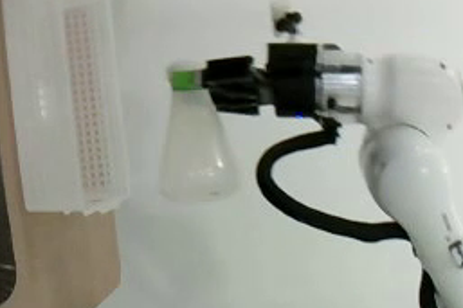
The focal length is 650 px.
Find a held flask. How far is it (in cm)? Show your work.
Position in the image: (197, 146)
Endpoints: (199, 87), (199, 202)
Span in pixels = 202 − 87 = 115 px
Real span ≈ 13.7 cm
Distance = focal length × real span ÷ span in pixels = 650 × 13.7 ÷ 115 = 77.4 cm
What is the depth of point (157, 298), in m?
1.780
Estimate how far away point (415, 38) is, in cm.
152.1
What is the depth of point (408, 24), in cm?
151.4
